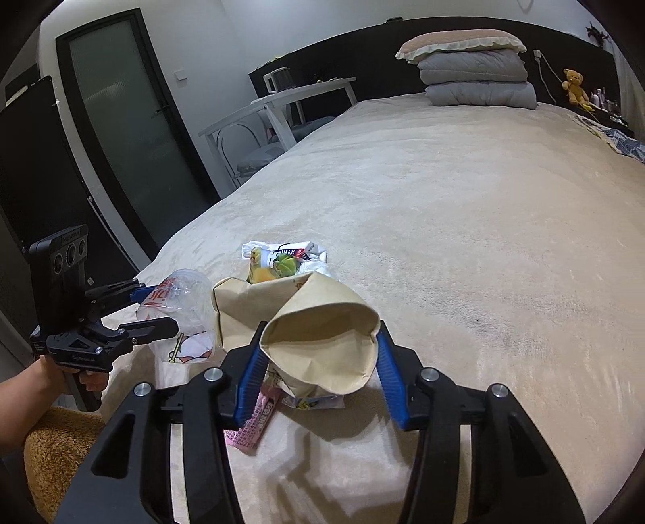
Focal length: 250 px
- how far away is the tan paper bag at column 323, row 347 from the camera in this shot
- 99 mm
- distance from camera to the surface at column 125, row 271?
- 1059 mm
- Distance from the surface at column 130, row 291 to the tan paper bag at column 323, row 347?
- 231 mm
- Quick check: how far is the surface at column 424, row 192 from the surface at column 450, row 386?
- 307 mm
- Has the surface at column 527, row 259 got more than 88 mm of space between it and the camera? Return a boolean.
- true
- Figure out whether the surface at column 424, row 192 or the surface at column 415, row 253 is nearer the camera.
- the surface at column 415, row 253
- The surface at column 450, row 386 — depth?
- 65 mm
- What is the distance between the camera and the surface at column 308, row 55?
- 1347 mm
